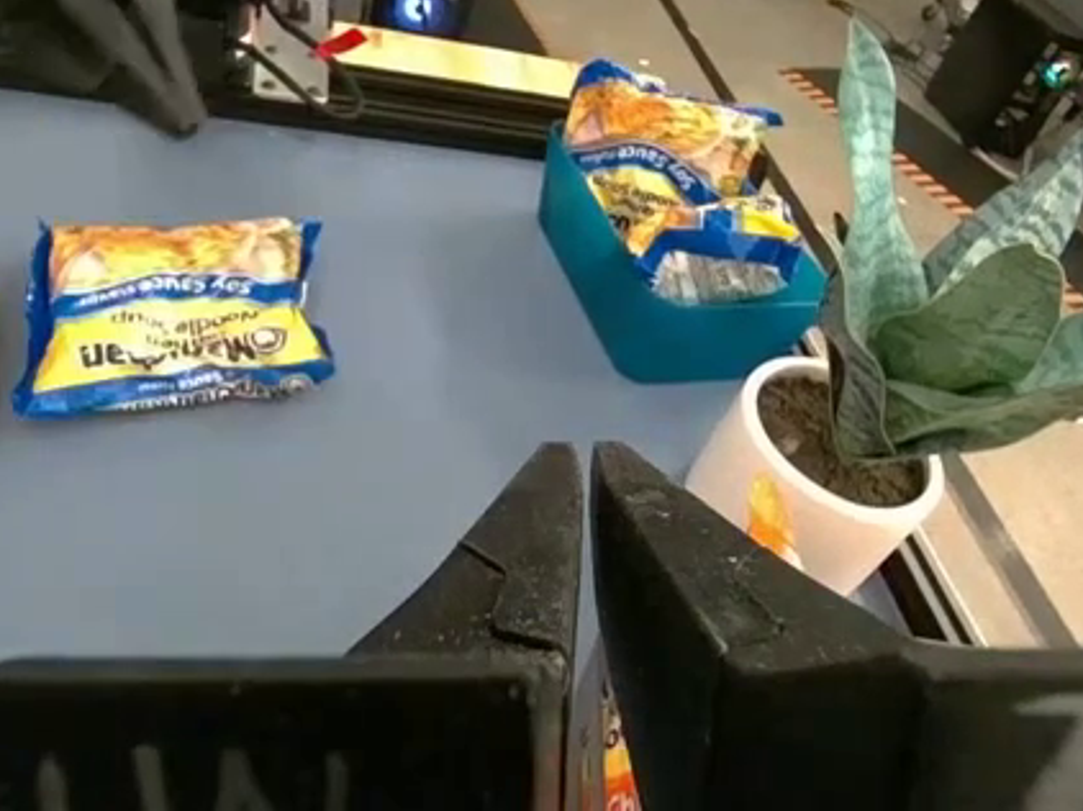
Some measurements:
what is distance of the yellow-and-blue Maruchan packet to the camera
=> 38.8 centimetres
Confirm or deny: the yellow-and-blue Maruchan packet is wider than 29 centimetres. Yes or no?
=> No
